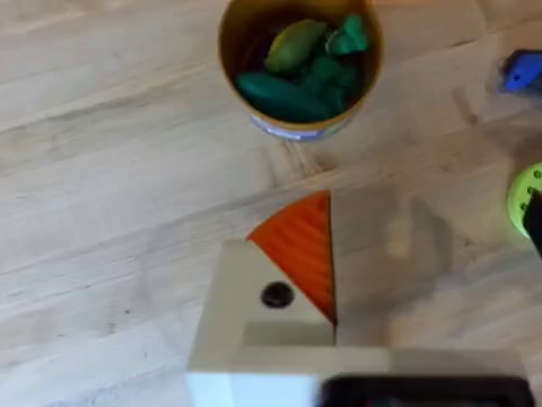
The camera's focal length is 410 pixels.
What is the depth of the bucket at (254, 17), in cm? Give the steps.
Real span ≈ 13.9 cm
Edge pixels: (224, 70), (378, 70)
Apparent span = 378 - 224 = 154 px
Distance from the camera = focal length × real span / apparent span = 410 × 13.9 / 154 = 37.0 cm
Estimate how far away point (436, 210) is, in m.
0.458
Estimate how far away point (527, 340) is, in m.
0.469
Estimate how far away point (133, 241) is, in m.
0.427
